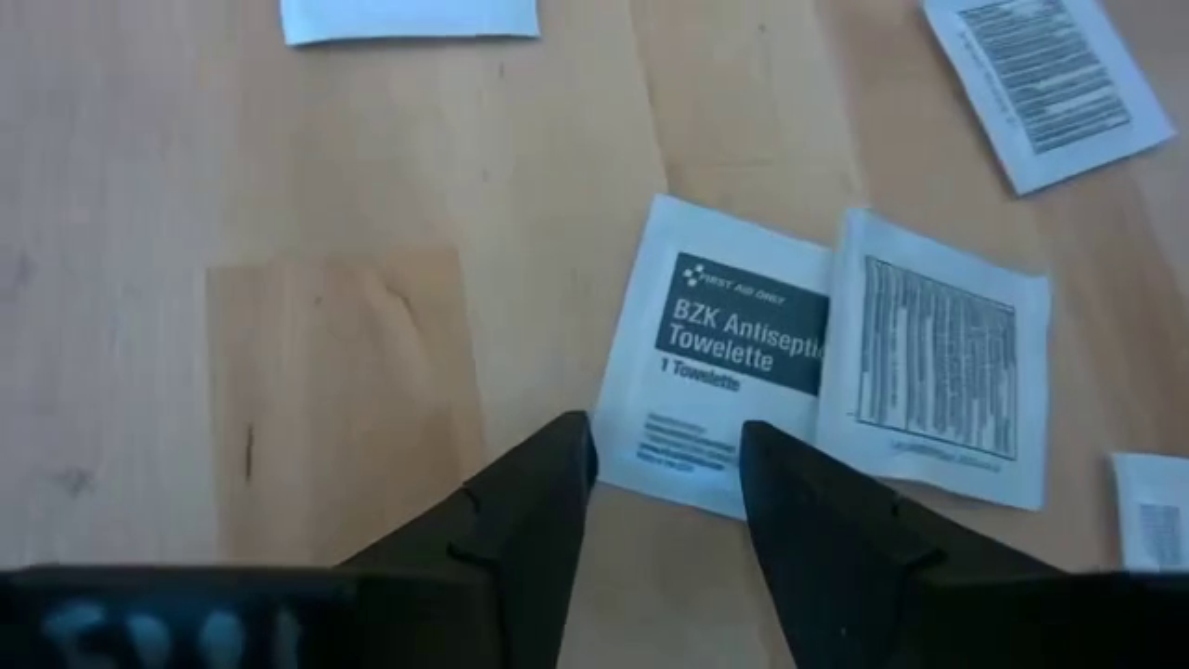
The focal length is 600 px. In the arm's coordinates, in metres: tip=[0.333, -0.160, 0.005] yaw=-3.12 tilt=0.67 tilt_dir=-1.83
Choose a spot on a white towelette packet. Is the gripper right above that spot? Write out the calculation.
White towelette packet: pixel (732, 363)
Where the gripper would land: (655, 444)
Error right in the picture ≈ 0.016 m
Error up in the picture ≈ 0.016 m
Picture right, in the arm's axes = (cos(yaw), sin(yaw)) = (cos(-3.12), sin(-3.12)) = (-1.000, -0.022)
Picture up, in the arm's axes = (-sin(yaw), cos(yaw)) = (0.022, -1.000)
Move = error right × picture right + error up × picture up = 0.016 × (-1.000, -0.022) + 0.016 × (0.022, -1.000) = (-0.016, -0.016) m
Target = tip + move = (0.333, -0.160) + (-0.016, -0.016) = (0.317, -0.176) m
Distance to move = √((-0.016)² + (-0.016)²) = 0.023 m
Lined up (within 0.02 m)? 0.023 ≥ 0.02, so no
